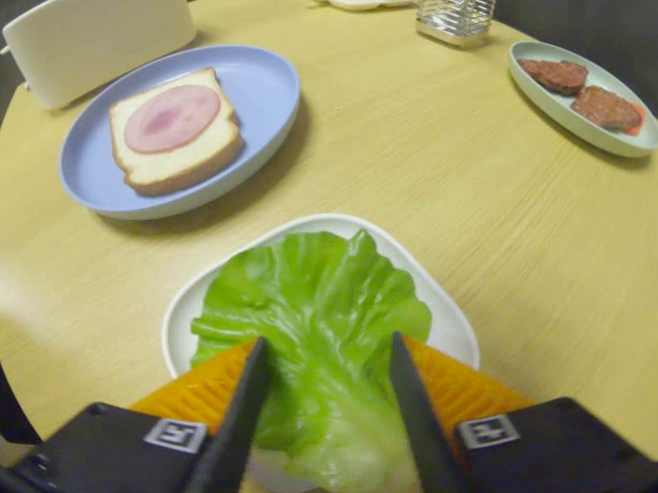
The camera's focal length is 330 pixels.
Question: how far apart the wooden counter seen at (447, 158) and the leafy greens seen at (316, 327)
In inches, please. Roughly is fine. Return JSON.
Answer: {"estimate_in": 7}

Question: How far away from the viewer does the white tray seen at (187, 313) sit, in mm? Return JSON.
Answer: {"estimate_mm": 172}

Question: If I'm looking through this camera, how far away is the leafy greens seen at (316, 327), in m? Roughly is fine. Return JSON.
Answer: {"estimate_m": 0.15}

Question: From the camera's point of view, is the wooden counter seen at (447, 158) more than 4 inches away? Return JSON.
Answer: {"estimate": true}

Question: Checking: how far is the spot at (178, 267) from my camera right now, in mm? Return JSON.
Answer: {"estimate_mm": 190}

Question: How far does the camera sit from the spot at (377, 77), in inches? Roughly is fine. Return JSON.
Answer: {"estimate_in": 11}

